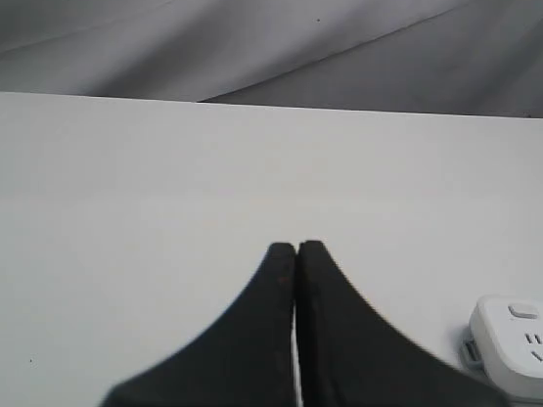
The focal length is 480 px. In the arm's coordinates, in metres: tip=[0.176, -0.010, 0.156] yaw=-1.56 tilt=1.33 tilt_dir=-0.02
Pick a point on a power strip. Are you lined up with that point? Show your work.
Power strip: pixel (541, 346)
Where the gripper would land, going straight down: below the picture
Gap right in the picture: about 0.171 m
Gap up in the picture: about 0.107 m
Picture right, in the arm's axes = (cos(yaw), sin(yaw)) = (cos(-1.56), sin(-1.56)) = (0.011, -1.000)
Picture up, in the arm's axes = (-sin(yaw), cos(yaw)) = (1.000, 0.011)
Move = gap right * picture right + gap up * picture up = 0.171 * (0.011, -1.000) + 0.107 * (1.000, 0.011) = (0.109, -0.170) m
New position = tip + move = (0.176, -0.010) + (0.109, -0.170) = (0.285, -0.180) m
Length of the move = sqrt(0.109^2 + (-0.170)^2) = 0.202 m
Lined up (within 0.02 m)? 0.202 >= 0.02, so no
